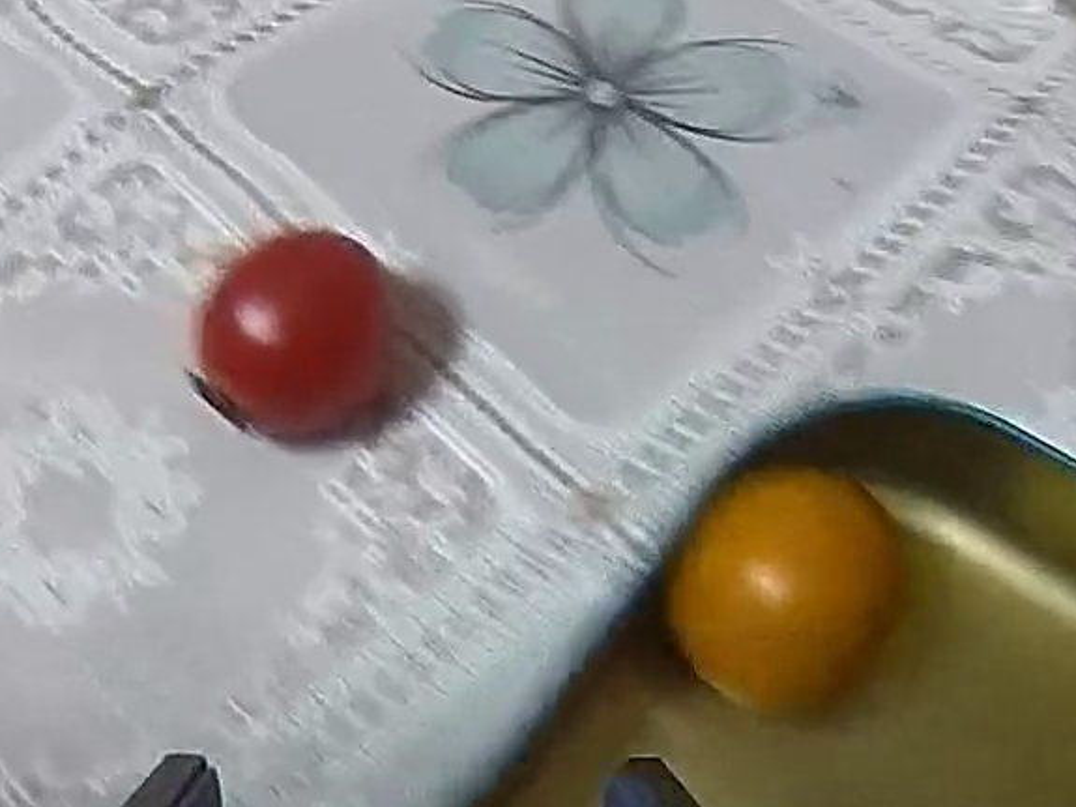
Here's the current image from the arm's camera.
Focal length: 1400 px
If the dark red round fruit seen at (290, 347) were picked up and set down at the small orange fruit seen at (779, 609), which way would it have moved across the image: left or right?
right
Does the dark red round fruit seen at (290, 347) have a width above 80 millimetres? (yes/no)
No.
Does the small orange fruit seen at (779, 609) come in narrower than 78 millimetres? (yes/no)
Yes.
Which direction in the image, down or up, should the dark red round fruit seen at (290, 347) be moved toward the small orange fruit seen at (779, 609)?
down
